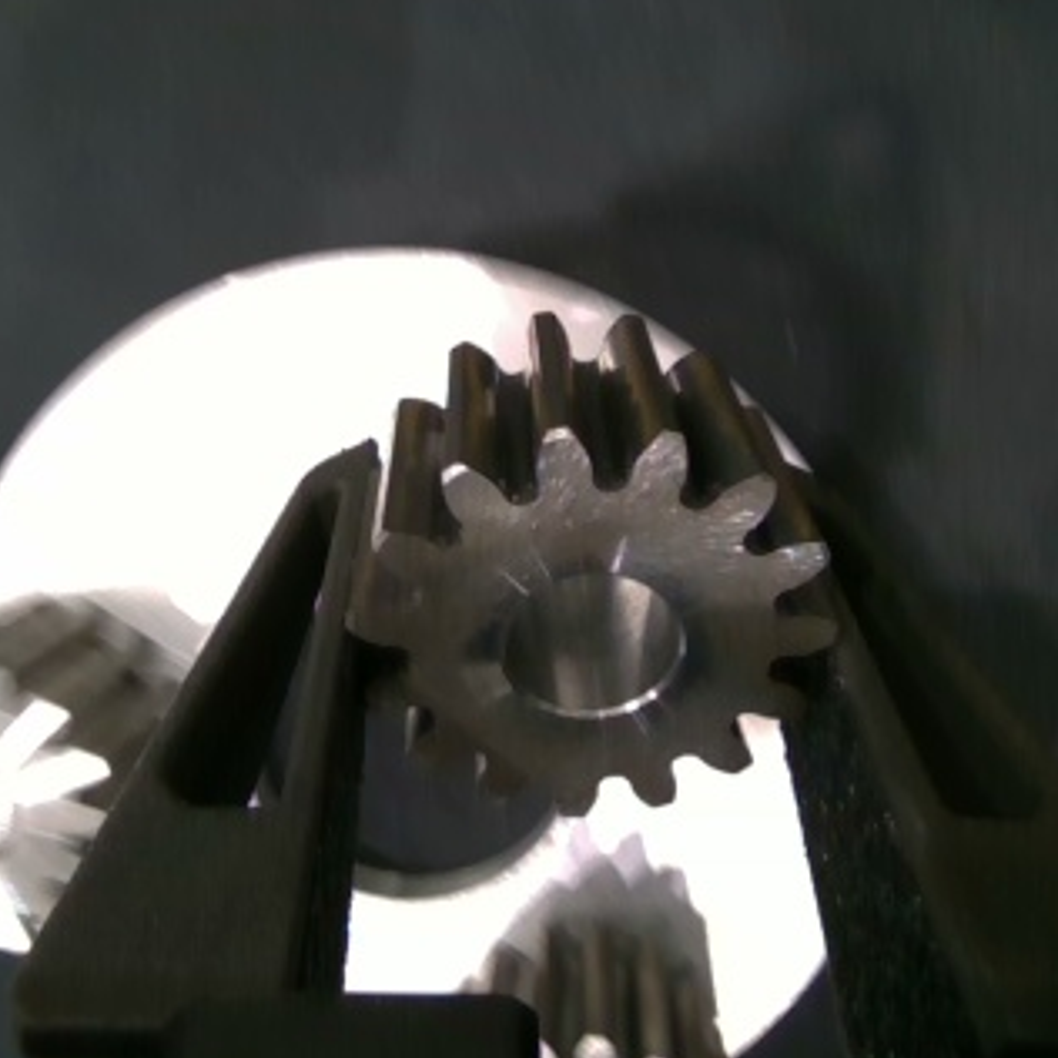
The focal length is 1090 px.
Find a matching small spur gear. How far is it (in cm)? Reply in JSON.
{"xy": [587, 590], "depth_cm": 9.9}
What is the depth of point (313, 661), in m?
0.091
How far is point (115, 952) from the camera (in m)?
0.068
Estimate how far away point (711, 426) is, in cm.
9.8
